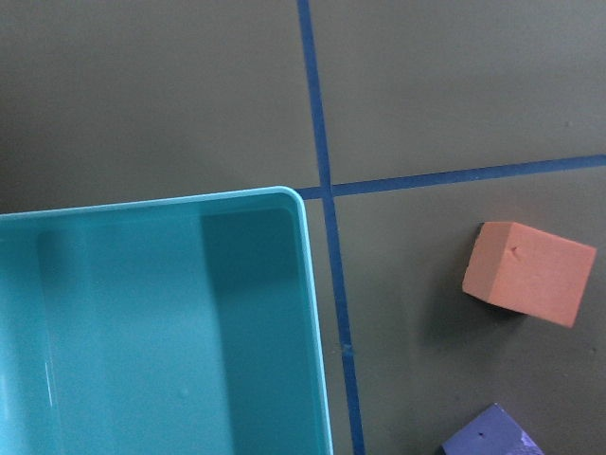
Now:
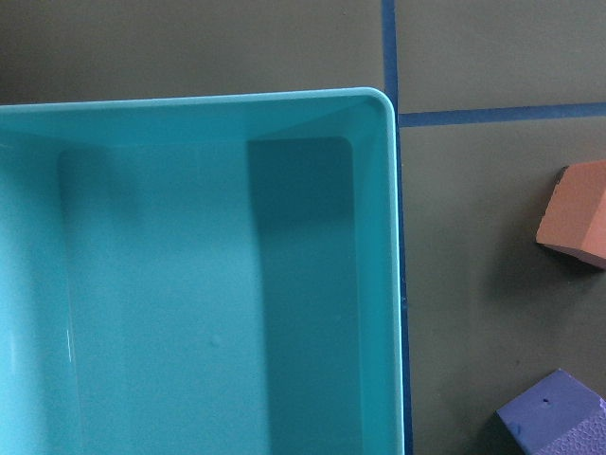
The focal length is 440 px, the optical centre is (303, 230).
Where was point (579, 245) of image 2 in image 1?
[487, 298]
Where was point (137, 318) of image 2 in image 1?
[115, 376]
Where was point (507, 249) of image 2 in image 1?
[437, 298]
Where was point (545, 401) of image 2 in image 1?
[481, 435]
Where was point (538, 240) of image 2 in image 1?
[463, 289]
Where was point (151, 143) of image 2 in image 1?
[119, 223]
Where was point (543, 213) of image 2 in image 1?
[467, 265]
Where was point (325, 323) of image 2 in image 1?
[280, 373]
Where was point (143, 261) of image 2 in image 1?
[118, 325]
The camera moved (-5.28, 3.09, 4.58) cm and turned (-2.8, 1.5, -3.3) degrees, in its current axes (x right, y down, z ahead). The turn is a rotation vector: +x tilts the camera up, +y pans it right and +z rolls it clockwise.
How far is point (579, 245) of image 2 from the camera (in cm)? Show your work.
Same point in image 1: (487, 298)
Lens distortion: small
Without the rotation = (487, 298) rotated by (2.8, -1.5, 3.3) degrees = (469, 285)
Shift in x = 469 − 579 = -110 px
Pixels from centre = 469 − 303 = 166 px
Depth = (focal length × move right − pixels from centre × move ahead) ÷ shift = (440 × (-5.28) − 166 × 4.58) ÷ (-110) = (-2323.2 − 760.28) ÷ (-110) = -3083.48 ÷ (-110) = 28.0 cm
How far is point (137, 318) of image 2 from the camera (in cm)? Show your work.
Same point in image 1: (115, 376)
Lens distortion: small
Without the rotation = (115, 376) rotated by (2.8, -1.5, 3.3) degrees = (97, 343)
Shift in x = 97 − 137 = -40 px
Pixels from centre = 97 − 303 = -206 px
Depth = (focal length × move right − pixels from centre × move ahead) ÷ shift = (440 × (-5.28) − (-206) × 4.58) ÷ (-40) = (-2323.2 − (-943.48)) ÷ (-40) = -1379.72 ÷ (-40) = 34.5 cm
